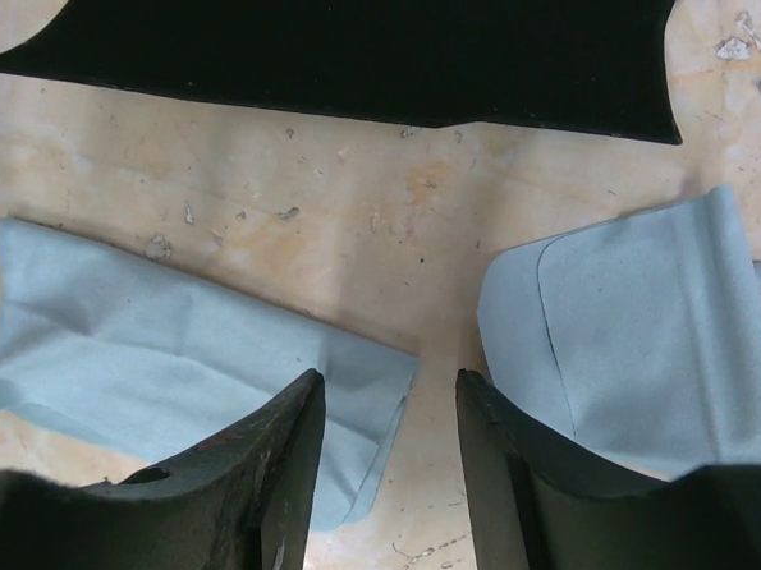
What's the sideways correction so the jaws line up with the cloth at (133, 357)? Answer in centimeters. left: 8.4
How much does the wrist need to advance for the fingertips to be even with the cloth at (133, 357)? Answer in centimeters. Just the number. 1.2
